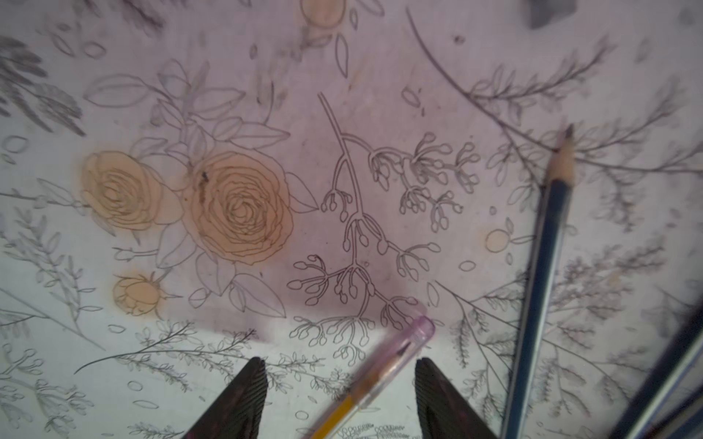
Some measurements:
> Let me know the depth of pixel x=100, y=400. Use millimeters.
113 millimeters
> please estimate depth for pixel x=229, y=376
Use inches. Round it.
4 inches
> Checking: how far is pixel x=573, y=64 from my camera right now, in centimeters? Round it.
7 centimeters
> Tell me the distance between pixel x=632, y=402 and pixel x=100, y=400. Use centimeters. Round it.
25 centimeters
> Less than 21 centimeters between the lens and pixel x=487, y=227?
yes
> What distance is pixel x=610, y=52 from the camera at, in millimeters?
72 millimeters
